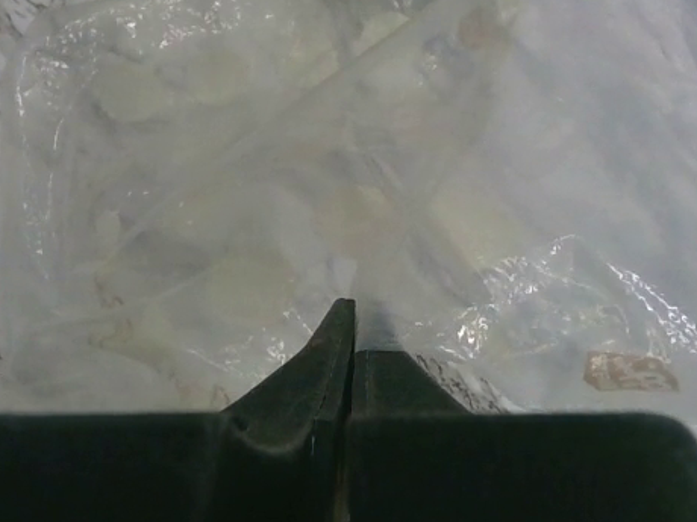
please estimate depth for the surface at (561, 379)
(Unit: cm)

Around 38.4 centimetres

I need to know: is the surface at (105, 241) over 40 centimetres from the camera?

No

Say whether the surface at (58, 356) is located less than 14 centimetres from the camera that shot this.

No

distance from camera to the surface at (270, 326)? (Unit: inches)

Around 12.0 inches

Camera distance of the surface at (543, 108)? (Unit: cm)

Around 42.2 centimetres

